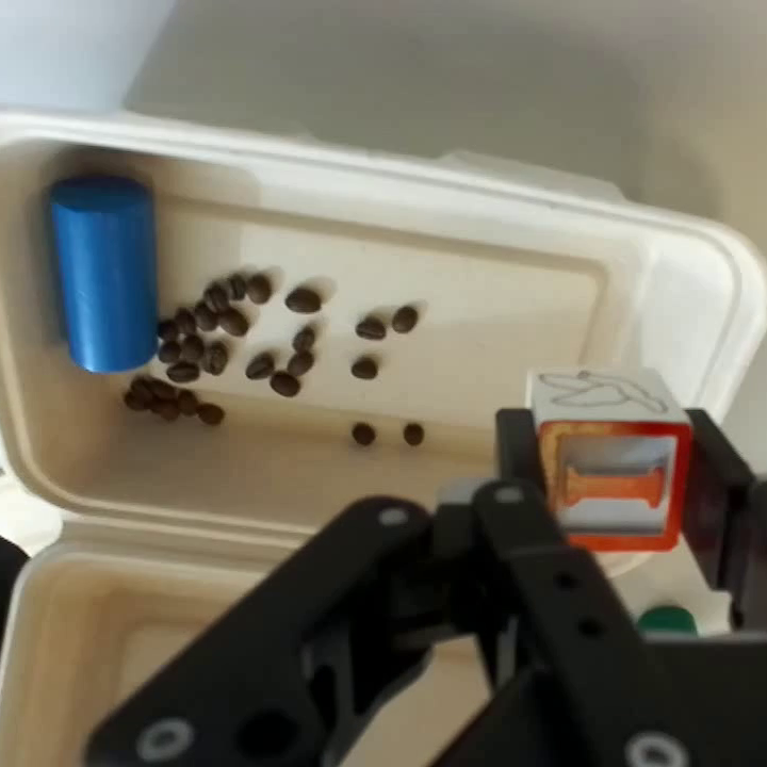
- From the image, estimate how long the blue cylinder really is. Report lengths in inches.
- about 2.5 inches
- Tell me the distance from the viewpoint to the blue cylinder. Report lengths in inches.
- about 9.3 inches
